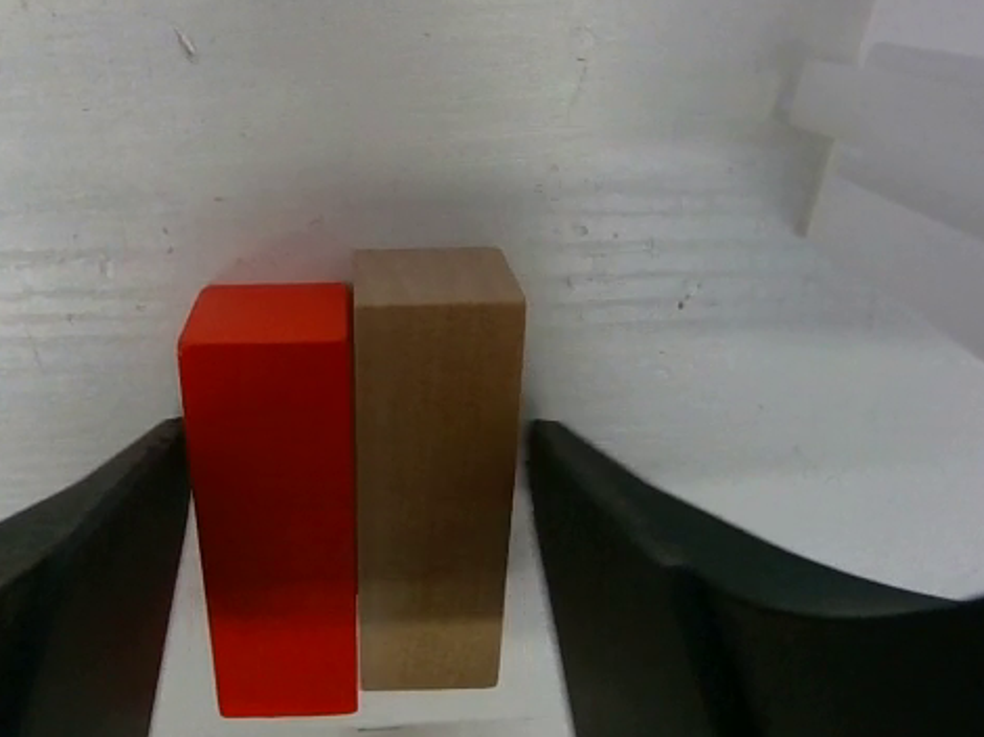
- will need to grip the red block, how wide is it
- 0.024 m.
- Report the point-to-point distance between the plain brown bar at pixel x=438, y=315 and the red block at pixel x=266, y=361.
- 0.026 m.
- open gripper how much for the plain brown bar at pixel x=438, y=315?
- 0.024 m.
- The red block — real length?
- 0.076 m.
